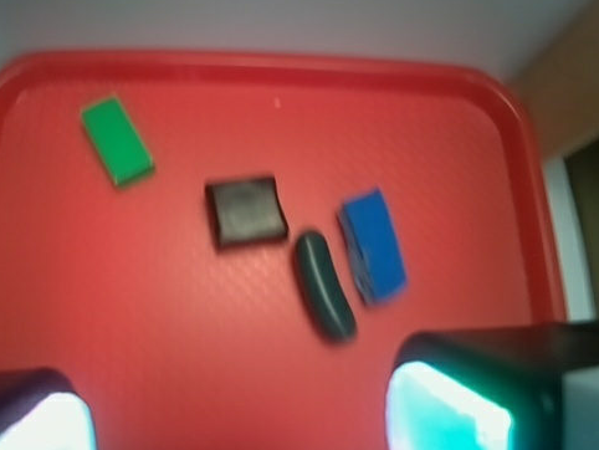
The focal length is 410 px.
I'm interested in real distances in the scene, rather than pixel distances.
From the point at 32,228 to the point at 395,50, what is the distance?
28.3 centimetres

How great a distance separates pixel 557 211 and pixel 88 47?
0.373 m

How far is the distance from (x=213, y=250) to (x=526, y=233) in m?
0.223

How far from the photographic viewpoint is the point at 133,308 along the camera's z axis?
0.811ft

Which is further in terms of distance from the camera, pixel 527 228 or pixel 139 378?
pixel 527 228

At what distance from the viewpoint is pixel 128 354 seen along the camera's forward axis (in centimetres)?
23.9

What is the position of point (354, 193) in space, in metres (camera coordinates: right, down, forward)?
(0.039, -0.022, 0.296)

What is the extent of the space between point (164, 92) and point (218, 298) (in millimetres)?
155

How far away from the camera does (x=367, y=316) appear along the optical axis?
10.74 inches

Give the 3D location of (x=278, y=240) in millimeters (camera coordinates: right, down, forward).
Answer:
(-13, 10, 269)

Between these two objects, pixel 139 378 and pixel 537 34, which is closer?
pixel 139 378

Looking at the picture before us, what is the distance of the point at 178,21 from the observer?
0.269 meters

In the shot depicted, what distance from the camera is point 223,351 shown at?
0.821 ft

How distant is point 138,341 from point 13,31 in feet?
0.751

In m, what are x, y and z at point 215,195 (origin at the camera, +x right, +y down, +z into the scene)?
(-0.052, -0.019, 0.255)

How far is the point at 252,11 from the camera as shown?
268mm

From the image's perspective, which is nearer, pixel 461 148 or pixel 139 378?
pixel 139 378

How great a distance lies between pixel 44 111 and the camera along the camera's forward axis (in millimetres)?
273

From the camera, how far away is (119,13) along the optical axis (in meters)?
0.257

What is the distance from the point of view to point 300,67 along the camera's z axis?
0.302 metres

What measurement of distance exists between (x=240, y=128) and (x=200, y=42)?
0.219ft
